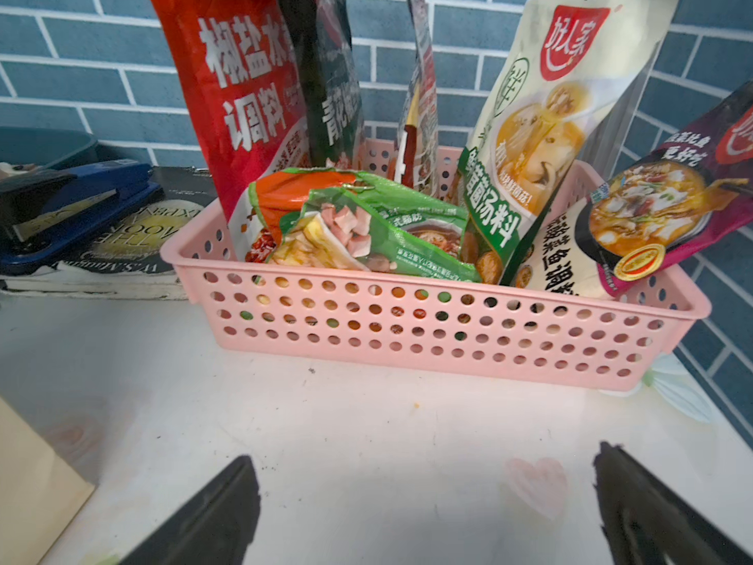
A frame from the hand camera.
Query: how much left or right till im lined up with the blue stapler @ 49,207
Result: 31.6 centimetres left
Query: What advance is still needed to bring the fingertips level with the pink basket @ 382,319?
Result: 13.1 centimetres
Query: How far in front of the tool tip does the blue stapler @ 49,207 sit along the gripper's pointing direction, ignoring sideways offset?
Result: 21.8 centimetres
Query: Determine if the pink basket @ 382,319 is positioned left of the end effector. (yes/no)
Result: yes
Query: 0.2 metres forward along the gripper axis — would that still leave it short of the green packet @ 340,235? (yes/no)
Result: no
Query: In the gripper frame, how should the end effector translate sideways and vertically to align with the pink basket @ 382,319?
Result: 2.7 centimetres left, 4.5 centimetres down
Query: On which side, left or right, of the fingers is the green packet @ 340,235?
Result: left
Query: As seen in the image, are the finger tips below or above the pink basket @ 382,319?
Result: below
